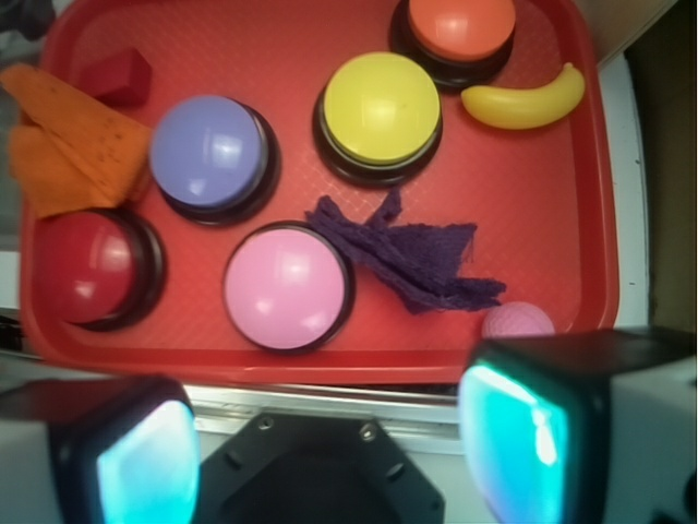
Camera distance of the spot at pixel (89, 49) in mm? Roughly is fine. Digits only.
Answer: 257
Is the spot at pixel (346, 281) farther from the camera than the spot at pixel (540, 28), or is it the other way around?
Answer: spot at pixel (540, 28)
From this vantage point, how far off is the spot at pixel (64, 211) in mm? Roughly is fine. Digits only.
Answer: 233
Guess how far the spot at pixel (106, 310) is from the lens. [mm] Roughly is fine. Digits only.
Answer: 219
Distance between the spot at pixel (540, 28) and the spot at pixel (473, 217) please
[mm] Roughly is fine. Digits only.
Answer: 156
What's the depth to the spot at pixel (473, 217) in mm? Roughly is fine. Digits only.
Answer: 244
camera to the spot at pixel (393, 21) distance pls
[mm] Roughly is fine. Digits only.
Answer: 243
